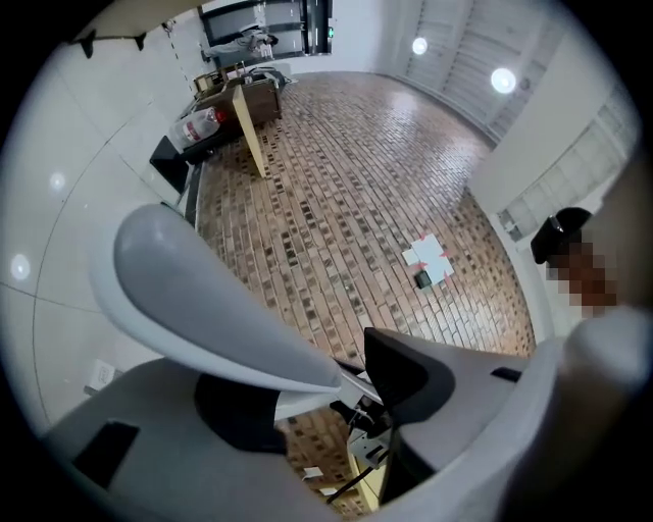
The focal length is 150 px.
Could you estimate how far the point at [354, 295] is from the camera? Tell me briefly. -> Somewhere near 77 cm.
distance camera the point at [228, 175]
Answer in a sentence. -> It's roughly 105 cm from the lens.
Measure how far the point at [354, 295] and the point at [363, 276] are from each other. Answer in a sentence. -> The distance is about 11 cm.
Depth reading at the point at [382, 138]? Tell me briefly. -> Estimated at 128 cm.
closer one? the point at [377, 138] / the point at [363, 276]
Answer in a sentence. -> The point at [363, 276] is closest.
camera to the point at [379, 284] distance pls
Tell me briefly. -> Somewhere near 79 cm.
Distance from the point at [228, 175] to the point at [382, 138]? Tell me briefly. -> Somewhere around 149 cm.
